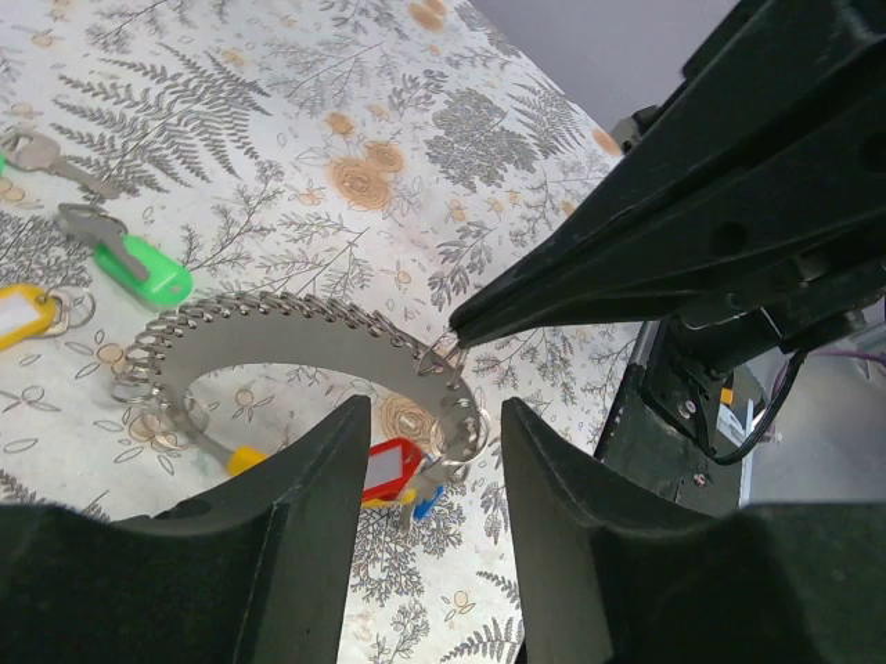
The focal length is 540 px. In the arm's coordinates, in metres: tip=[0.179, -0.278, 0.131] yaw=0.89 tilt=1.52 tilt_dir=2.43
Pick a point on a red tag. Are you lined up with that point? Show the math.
Red tag: pixel (395, 459)
Spot straight below the gripper: (298, 523)
Gap right in the image: about 0.014 m
Gap up in the image: about 0.007 m
Image right, in the arm's axes = (cos(yaw), sin(yaw)) = (cos(0.89), sin(0.89)) = (0.629, 0.777)
Image up, in the arm's axes = (-sin(yaw), cos(yaw)) = (-0.777, 0.629)
Move = gap right * image right + gap up * image up = 0.014 * (0.629, 0.777) + 0.007 * (-0.777, 0.629) = (0.003, 0.015) m
Goal = tip + move = (0.179, -0.278) + (0.003, 0.015) = (0.182, -0.263) m
Length of the move = sqrt(0.003^2 + 0.015^2) = 0.015 m
Lined up (within 0.02 m)? 0.015 < 0.02, so yes
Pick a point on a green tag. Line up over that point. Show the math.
Green tag: pixel (168, 287)
Spot straight below the gripper: (298, 523)
Gap right in the image: about -0.080 m
Gap up in the image: about 0.091 m
Image right, in the arm's axes = (cos(yaw), sin(yaw)) = (cos(0.89), sin(0.89)) = (0.629, 0.777)
Image up, in the arm's axes = (-sin(yaw), cos(yaw)) = (-0.777, 0.629)
Move = gap right * image right + gap up * image up = -0.080 * (0.629, 0.777) + 0.091 * (-0.777, 0.629) = (-0.121, -0.005) m
Goal = tip + move = (0.179, -0.278) + (-0.121, -0.005) = (0.058, -0.283) m
Length of the move = sqrt((-0.121)^2 + (-0.005)^2) = 0.121 m
Lined up before moving (within 0.02 m)? 0.121 >= 0.02, so no
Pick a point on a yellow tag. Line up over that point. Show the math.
Yellow tag: pixel (25, 318)
Spot straight below the gripper: (298, 523)
Gap right in the image: about -0.124 m
Gap up in the image: about 0.059 m
Image right, in the arm's axes = (cos(yaw), sin(yaw)) = (cos(0.89), sin(0.89)) = (0.629, 0.777)
Image up, in the arm's axes = (-sin(yaw), cos(yaw)) = (-0.777, 0.629)
Move = gap right * image right + gap up * image up = -0.124 * (0.629, 0.777) + 0.059 * (-0.777, 0.629) = (-0.124, -0.059) m
Goal = tip + move = (0.179, -0.278) + (-0.124, -0.059) = (0.055, -0.337) m
Length of the move = sqrt((-0.124)^2 + (-0.059)^2) = 0.137 m
Lined up before moving (within 0.02 m)? 0.137 >= 0.02, so no
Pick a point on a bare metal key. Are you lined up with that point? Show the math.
Bare metal key: pixel (25, 148)
Spot straight below the gripper: (298, 523)
Gap right in the image: about -0.159 m
Gap up in the image: about 0.148 m
Image right, in the arm's axes = (cos(yaw), sin(yaw)) = (cos(0.89), sin(0.89)) = (0.629, 0.777)
Image up, in the arm's axes = (-sin(yaw), cos(yaw)) = (-0.777, 0.629)
Move = gap right * image right + gap up * image up = -0.159 * (0.629, 0.777) + 0.148 * (-0.777, 0.629) = (-0.215, -0.030) m
Goal = tip + move = (0.179, -0.278) + (-0.215, -0.030) = (-0.036, -0.308) m
Length of the move = sqrt((-0.215)^2 + (-0.030)^2) = 0.217 m
Lined up (within 0.02 m)? 0.217 >= 0.02, so no
